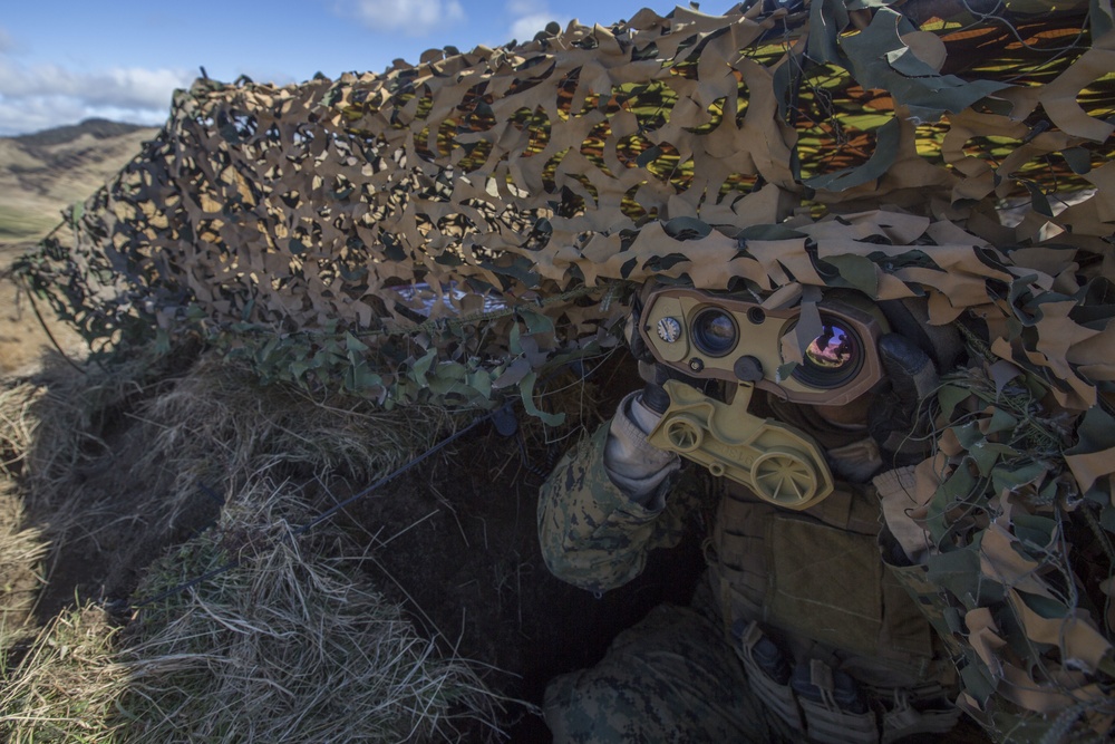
Where along the depth axis is the camouflage uniform sleeve at pixel <599, 522>, counting from the camera? -> roughly 83.3 cm
Tell me if the optic lens at pixel <831, 357> is farther away than point <416, 529>. -> no
Is the tan binocular device at a shallower depth than point <680, 570>? -> yes
